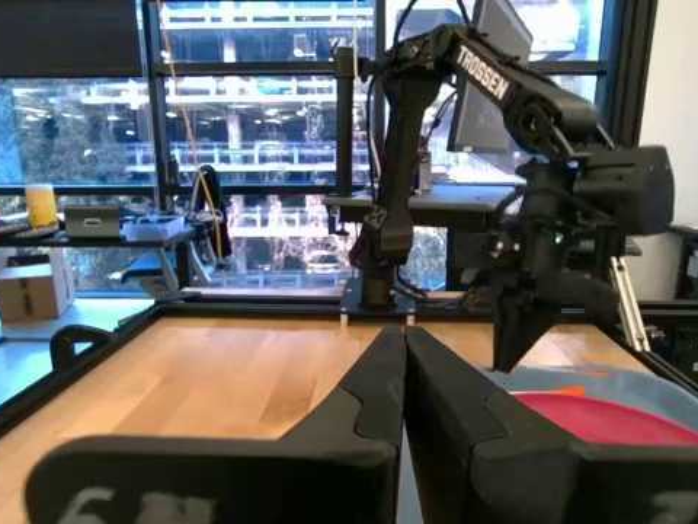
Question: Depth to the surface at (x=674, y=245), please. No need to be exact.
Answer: Around 105 in

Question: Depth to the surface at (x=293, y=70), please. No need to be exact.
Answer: Around 115 in

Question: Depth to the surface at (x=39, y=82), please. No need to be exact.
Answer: Around 116 in

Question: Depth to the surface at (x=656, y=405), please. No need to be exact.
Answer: Around 20 in

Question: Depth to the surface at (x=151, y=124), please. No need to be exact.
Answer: Around 117 in

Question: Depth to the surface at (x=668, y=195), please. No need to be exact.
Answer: Around 16 in

